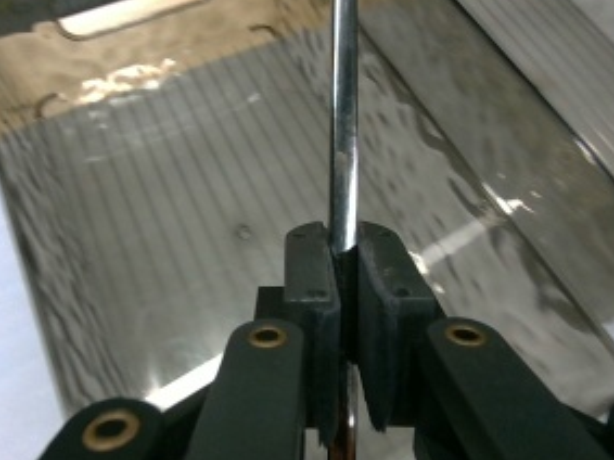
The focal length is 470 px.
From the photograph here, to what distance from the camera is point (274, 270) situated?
0.746ft

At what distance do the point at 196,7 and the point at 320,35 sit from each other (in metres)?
0.080

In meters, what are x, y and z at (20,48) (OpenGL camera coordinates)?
(-0.151, 0.096, -0.244)

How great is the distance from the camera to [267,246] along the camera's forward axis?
0.764 ft

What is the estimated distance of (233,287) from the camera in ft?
0.732

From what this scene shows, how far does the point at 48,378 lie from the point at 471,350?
19.7cm

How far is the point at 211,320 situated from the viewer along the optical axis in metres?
0.216

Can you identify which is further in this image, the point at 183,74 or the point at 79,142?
the point at 183,74

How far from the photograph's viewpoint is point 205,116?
0.865ft

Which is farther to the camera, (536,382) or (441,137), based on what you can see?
(441,137)

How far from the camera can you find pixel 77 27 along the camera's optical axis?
0.830 feet

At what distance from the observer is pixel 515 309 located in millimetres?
179

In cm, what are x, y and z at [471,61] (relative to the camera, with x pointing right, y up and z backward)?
(7.5, 7.6, -21.4)

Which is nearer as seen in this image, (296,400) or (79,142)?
(296,400)

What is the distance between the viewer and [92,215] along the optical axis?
0.235 metres

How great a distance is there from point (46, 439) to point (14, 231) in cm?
9.9

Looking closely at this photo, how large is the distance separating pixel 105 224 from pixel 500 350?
211 millimetres
